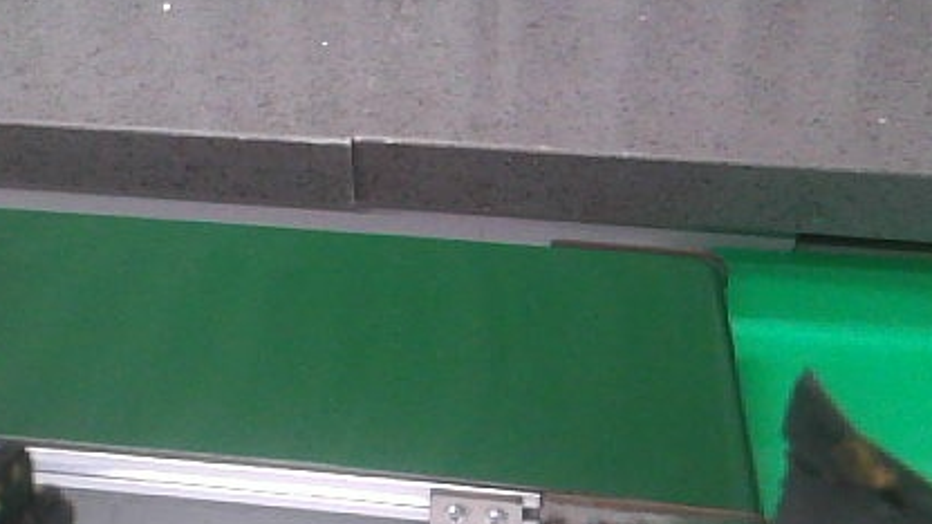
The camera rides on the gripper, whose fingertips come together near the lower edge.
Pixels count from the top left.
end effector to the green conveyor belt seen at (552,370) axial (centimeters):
30
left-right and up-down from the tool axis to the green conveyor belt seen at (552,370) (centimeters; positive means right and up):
+6, -14
